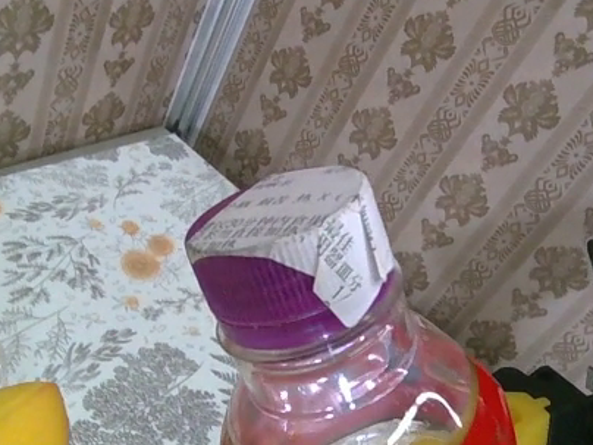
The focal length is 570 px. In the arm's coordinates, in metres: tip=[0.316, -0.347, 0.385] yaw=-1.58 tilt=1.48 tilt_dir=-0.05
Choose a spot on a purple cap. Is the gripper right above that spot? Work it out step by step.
Purple cap: pixel (285, 262)
Where the gripper would land: (331, 405)
Offset right in the picture ≈ -0.019 m
Offset up in the picture ≈ 0.001 m
Picture right, in the arm's axes = (cos(yaw), sin(yaw)) = (cos(-1.58), sin(-1.58)) = (-0.009, -1.000)
Picture up, in the arm's axes = (-sin(yaw), cos(yaw)) = (1.000, -0.009)
Move = offset right × picture right + offset up × picture up = -0.019 × (-0.009, -1.000) + 0.001 × (1.000, -0.009) = (0.001, 0.019) m
Target = tip + move = (0.316, -0.347) + (0.001, 0.019) = (0.317, -0.328) m
Length of the move = √(0.001² + 0.019²) = 0.019 m
Lined up (within 0.02 m)? 0.019 < 0.02, so yes
